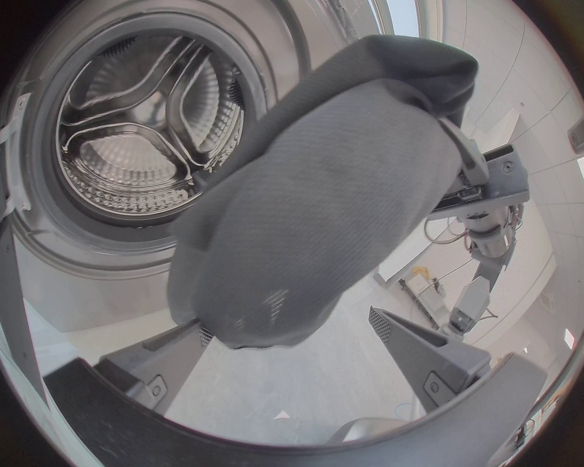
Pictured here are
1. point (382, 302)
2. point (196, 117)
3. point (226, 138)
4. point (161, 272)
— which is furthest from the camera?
point (382, 302)

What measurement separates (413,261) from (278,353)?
1.670 m

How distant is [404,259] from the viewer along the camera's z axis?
58.83 inches

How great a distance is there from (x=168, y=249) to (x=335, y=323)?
0.879 m

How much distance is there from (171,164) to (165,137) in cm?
9.1

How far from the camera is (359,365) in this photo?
2.106 feet

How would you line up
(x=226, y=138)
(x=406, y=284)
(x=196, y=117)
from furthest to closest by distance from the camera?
(x=406, y=284) → (x=226, y=138) → (x=196, y=117)

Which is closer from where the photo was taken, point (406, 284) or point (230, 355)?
point (230, 355)

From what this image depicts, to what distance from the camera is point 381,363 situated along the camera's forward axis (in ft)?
2.348

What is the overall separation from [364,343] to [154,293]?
107.4 cm

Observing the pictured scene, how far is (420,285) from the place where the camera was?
1.891 metres

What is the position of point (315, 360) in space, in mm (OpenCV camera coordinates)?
(103, 544, 559)

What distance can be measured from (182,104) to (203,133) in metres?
0.121

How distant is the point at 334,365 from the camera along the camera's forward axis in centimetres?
57.9

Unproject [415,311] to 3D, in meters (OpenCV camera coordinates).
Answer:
(1.766, 1.121, 1.748)

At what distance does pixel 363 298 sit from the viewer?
1.192 meters

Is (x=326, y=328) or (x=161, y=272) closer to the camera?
(x=161, y=272)

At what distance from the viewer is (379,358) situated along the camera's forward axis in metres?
0.742

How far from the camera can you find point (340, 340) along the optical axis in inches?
28.30

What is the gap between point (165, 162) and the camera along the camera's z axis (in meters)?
0.366

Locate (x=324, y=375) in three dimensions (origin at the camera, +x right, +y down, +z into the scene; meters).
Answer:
(0.137, 0.598, 0.515)

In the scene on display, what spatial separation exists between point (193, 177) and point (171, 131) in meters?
0.168

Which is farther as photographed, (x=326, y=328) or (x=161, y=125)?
(x=326, y=328)
